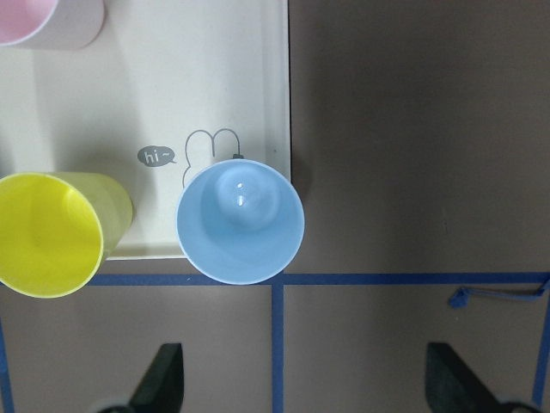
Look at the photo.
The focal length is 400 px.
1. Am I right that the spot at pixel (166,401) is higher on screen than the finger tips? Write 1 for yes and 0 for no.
0
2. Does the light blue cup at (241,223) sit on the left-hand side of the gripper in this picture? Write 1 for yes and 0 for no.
1
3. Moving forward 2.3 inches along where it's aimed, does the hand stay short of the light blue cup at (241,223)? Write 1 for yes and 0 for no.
1
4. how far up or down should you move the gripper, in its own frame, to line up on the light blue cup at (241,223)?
1.3 inches up
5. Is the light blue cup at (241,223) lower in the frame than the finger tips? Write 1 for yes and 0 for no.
0
